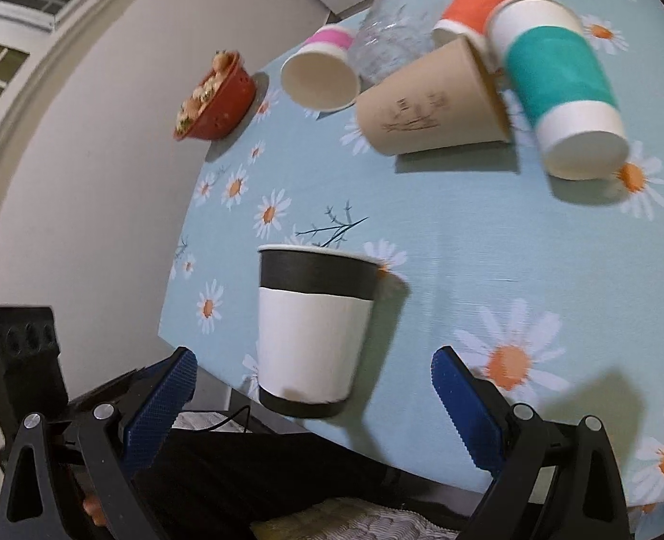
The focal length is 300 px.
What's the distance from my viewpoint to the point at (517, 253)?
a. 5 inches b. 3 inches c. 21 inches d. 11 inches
a.
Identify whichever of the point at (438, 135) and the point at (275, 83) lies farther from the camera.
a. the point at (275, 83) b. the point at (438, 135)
a.
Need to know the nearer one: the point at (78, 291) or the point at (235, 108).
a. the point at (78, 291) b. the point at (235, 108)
b.
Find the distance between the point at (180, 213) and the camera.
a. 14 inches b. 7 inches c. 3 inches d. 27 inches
d.
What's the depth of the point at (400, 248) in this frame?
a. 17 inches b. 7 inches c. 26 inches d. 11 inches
b.
